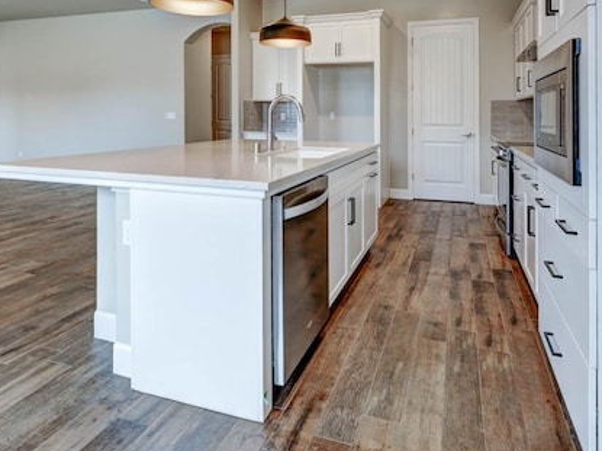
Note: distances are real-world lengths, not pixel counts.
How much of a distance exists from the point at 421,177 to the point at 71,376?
5674 millimetres

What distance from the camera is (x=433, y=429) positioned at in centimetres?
180

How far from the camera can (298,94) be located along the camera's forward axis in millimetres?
6925

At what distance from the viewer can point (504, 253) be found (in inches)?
168

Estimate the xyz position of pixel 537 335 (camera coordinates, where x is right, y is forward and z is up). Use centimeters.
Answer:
(121, 259, -56)

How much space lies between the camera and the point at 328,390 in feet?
6.86

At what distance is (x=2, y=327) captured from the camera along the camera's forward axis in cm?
279

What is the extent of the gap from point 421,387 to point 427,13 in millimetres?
5984

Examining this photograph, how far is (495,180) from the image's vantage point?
216 inches

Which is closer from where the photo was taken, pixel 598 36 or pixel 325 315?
pixel 598 36

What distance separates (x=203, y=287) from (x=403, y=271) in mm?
2187

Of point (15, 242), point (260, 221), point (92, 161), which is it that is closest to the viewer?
point (260, 221)

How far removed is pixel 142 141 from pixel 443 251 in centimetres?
664

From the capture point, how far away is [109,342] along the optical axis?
257 cm

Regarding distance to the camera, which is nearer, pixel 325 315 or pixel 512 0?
pixel 325 315

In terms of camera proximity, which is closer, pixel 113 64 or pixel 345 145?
pixel 345 145

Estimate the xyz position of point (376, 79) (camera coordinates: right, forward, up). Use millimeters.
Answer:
(945, 6371, 1828)

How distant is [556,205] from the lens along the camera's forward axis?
6.32 ft

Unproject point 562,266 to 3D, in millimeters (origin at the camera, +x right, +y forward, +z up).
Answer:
(934, 1798, -145)

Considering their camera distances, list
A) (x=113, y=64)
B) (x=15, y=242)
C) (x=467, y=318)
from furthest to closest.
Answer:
(x=113, y=64) → (x=15, y=242) → (x=467, y=318)

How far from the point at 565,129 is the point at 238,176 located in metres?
1.11

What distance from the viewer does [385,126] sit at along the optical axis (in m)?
6.86

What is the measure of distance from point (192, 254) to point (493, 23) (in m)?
6.05
